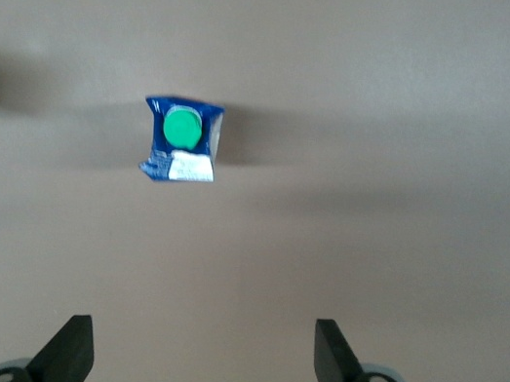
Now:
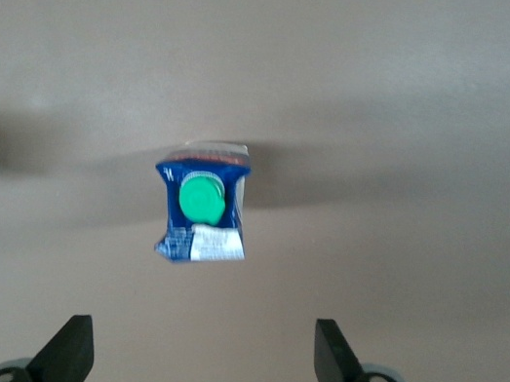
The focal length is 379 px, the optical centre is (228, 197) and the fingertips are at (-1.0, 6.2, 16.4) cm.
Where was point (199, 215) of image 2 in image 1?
[179, 141]
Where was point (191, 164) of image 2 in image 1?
[176, 100]
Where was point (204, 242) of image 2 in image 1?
[181, 165]
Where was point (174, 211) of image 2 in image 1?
[158, 137]
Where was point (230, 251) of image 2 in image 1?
[202, 175]
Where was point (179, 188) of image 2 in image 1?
[164, 118]
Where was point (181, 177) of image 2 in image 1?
[167, 110]
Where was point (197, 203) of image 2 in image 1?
[178, 131]
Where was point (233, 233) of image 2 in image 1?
[206, 159]
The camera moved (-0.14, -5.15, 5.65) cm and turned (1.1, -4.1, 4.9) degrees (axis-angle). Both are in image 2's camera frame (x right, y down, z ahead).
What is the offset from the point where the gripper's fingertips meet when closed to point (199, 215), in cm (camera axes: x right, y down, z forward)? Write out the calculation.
In image 1: (179, 141)
Lens distortion: small
Corrected for the turn = (179, 141) rotated by (-1.1, 4.1, -4.9) degrees = (202, 152)
Disparity in y = 152 - 215 = -63 px
Pixels from centre = 152 - 197 = -45 px
Depth = (focal length * move down - pixels from centre * move ahead) / disparity = (379 * (-5.15) - (-45) * 5.65) / (-63) = (-1951.85 - (-254.25)) / (-63) = -1697.6 / (-63) = 26.9 cm
Right of the camera = (x - centre x) * depth / focal length = (199 - 228) * 26.9 / 379 = -2.1 cm
Down from the camera = (y - centre y) * depth / focal length = (215 - 197) * 26.9 / 379 = 1.3 cm
Offset = (right, down, depth) - fingertips = (-2.1, 1.3, 26.9) - (-1.0, 6.2, 16.4) = (-1.1, -4.9, 10.5) cm
Between the fingers? no
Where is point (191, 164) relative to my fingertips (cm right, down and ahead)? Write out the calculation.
In image 1: (176, 100)
Lens distortion: small
Corrected for the turn = (176, 100) rotated by (-1.1, 4.1, -4.9) degrees = (196, 112)
Disparity in y = 112 - 164 = -52 px
Pixels from centre = 112 - 197 = -85 px
Depth = (focal length * move down - pixels from centre * move ahead) / disparity = (379 * (-5.15) - (-85) * 5.65) / (-52) = (-1951.85 - (-480.25)) / (-52) = -1471.6 / (-52) = 28.3 cm
Right of the camera = (x - centre x) * depth / focal length = (191 - 228) * 28.3 / 379 = -2.8 cm
Down from the camera = (y - centre y) * depth / focal length = (164 - 197) * 28.3 / 379 = -2.5 cm
Offset = (right, down, depth) - fingertips = (-2.8, -2.5, 28.3) - (-1.0, 6.2, 16.4) = (-1.8, -8.7, 11.9) cm
Between the fingers? no
